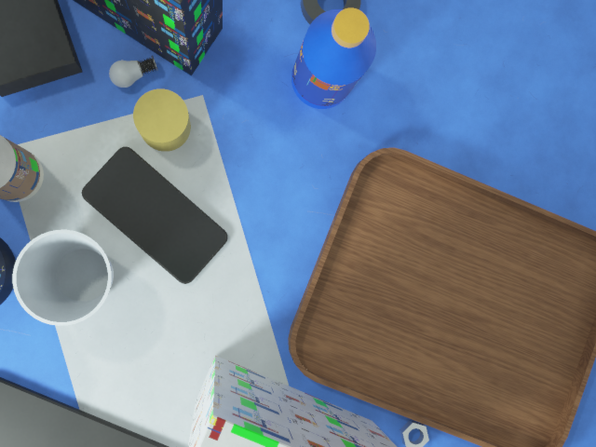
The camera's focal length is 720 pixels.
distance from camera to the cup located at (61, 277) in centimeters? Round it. approx. 74 centimetres
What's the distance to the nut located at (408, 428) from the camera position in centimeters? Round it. approx. 76 centimetres
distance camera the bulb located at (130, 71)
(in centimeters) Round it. approx. 73 centimetres
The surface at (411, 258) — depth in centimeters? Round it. approx. 78 centimetres
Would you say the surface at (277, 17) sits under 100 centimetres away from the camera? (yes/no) yes
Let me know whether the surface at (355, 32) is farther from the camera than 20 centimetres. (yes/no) yes
